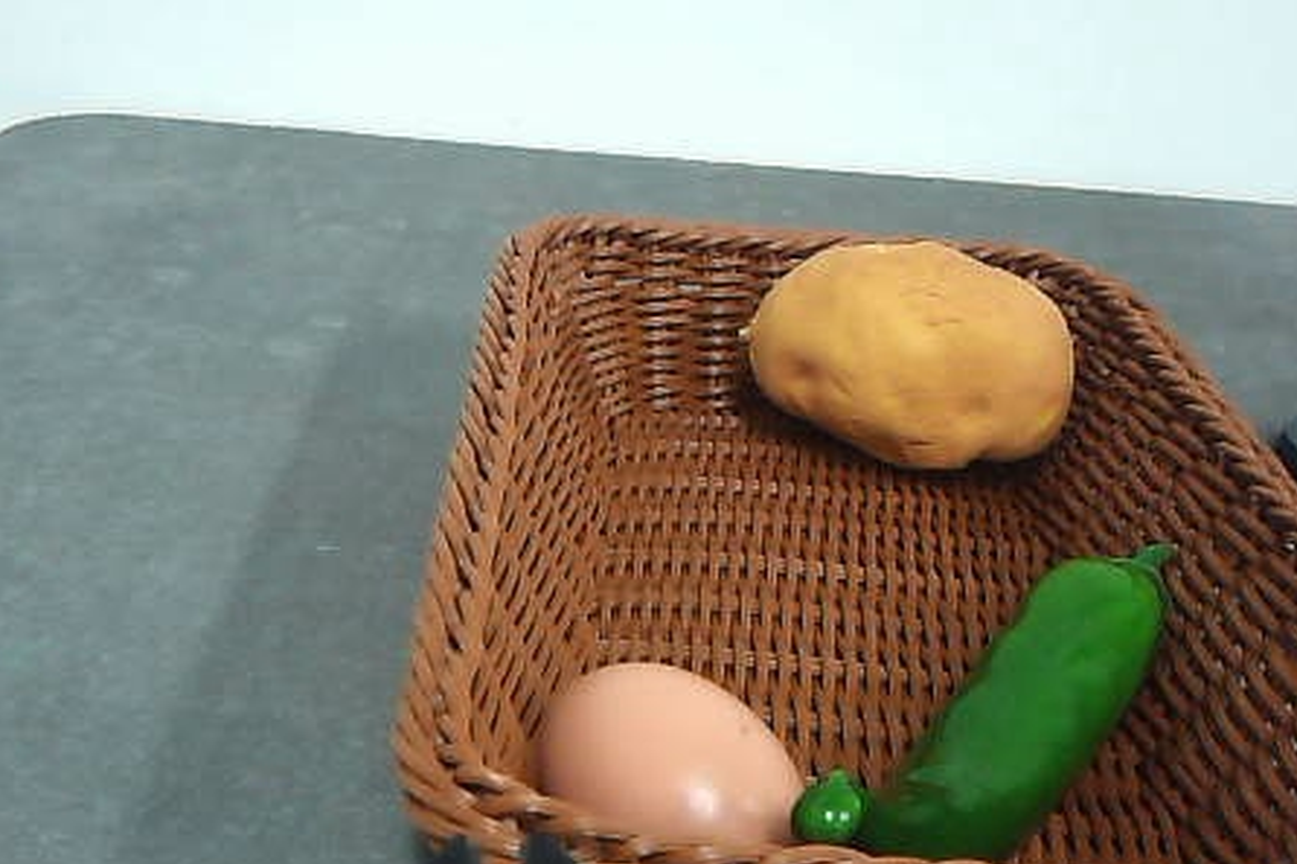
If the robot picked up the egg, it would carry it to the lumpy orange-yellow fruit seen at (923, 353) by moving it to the right in the frame.
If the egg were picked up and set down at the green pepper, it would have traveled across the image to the right.
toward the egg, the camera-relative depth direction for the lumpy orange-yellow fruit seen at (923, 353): closer
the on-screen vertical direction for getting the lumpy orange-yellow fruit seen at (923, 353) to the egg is down
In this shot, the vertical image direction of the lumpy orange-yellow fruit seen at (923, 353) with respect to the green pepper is up.
